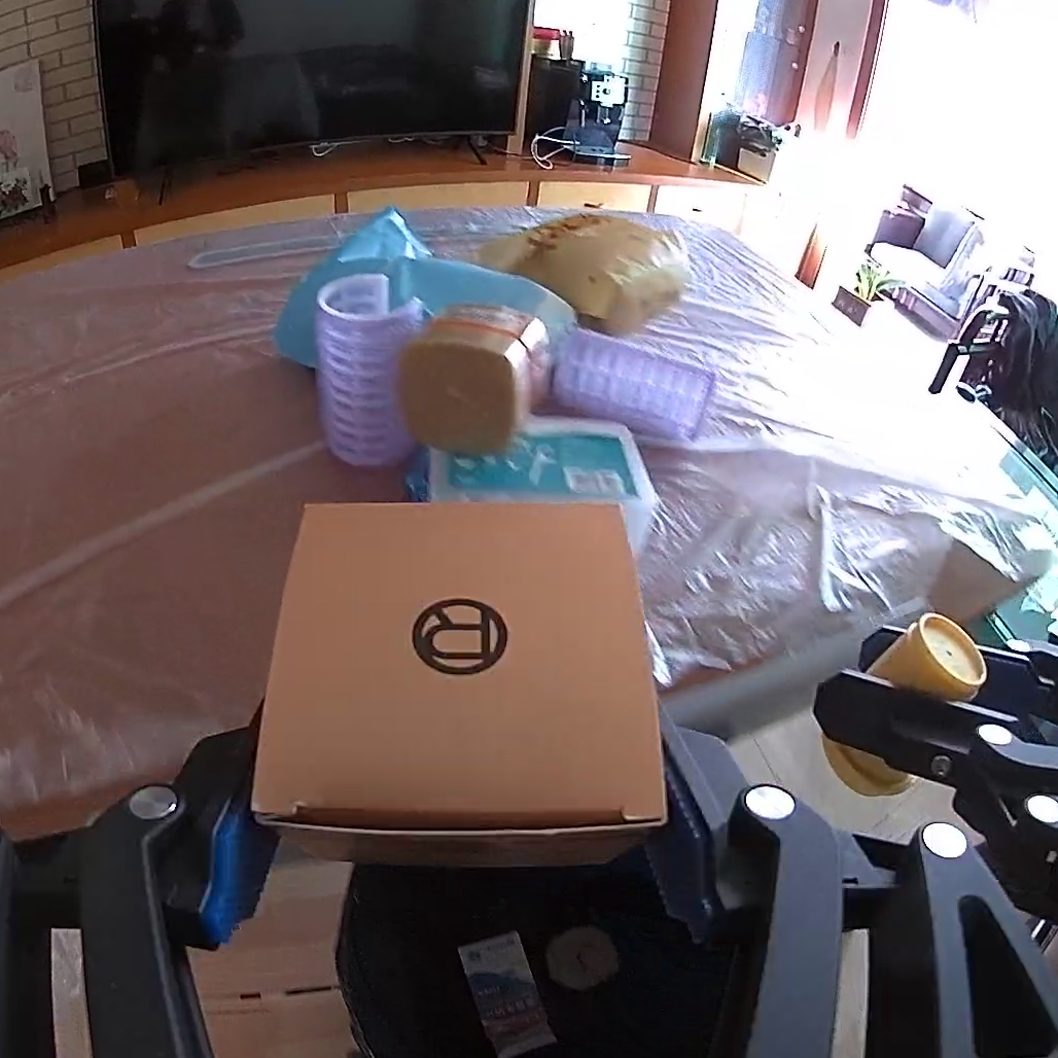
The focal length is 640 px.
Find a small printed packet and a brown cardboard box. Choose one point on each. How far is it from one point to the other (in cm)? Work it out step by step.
Small printed packet: pixel (507, 997), depth ~ 37.0 cm
Brown cardboard box: pixel (459, 663), depth ~ 9.2 cm
Offset in the image plane ~ 31.9 cm
Depth offset = 37.0 - 9.2 = 27.8 cm
Distance = sqrt(offset in the image plane**2 + depth offset**2) = sqrt(31.9**2 + 27.8**2) = 42.3 cm
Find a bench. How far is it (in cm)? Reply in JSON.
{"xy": [53, 519], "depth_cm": 22.7}
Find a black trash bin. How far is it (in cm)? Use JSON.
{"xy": [567, 1023], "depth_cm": 35.8}
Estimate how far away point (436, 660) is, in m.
0.092
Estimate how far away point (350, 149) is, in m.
1.734
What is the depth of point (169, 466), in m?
0.252
